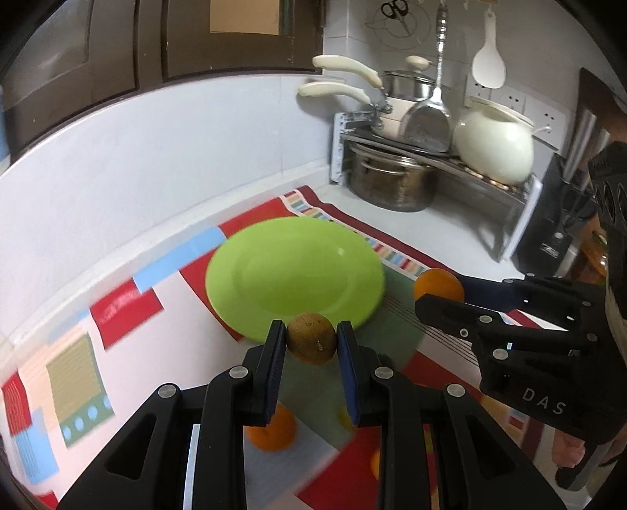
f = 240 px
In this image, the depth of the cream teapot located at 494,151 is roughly 25.2 cm.
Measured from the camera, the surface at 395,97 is 33.7 cm away.
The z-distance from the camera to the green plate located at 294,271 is 30.7 cm.
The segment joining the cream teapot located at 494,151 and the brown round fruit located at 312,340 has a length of 37.3 cm.
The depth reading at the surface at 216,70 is 27.1 cm.
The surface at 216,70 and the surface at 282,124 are 15.7 cm apart.
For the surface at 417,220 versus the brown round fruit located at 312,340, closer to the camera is the brown round fruit located at 312,340.
